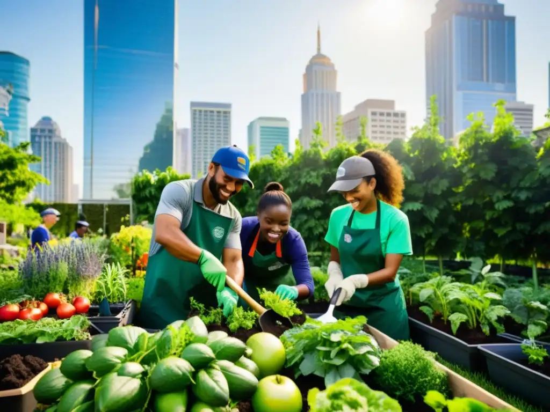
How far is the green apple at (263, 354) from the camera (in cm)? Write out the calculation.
Edge pixels: (260, 332), (274, 374)
Real size: about 17.1 cm
Apparent size = sqrt((274 - 260)^2 + (374 - 332)^2) = 44 px
Focal length: about 430 px
Distance = focal length * real size / apparent size = 430 * 17.1 / 44 = 167.1 cm
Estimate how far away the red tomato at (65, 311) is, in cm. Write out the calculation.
Edge pixels: (56, 310), (76, 310)
Real size: about 12.3 cm
Apparent size = 76 - 56 = 20 px
Distance = focal length * real size / apparent size = 430 * 12.3 / 20 = 264.4 cm
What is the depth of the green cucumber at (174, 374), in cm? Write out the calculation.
Edge pixels: (149, 374), (192, 374)
Real size: about 12.4 cm
Apparent size = 192 - 149 = 43 px
Distance = focal length * real size / apparent size = 430 * 12.4 / 43 = 124.0 cm
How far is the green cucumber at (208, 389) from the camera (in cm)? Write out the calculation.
Edge pixels: (211, 367), (211, 406)
Real size: about 11.2 cm
Apparent size = 406 - 367 = 39 px
Distance = focal length * real size / apparent size = 430 * 11.2 / 39 = 123.5 cm
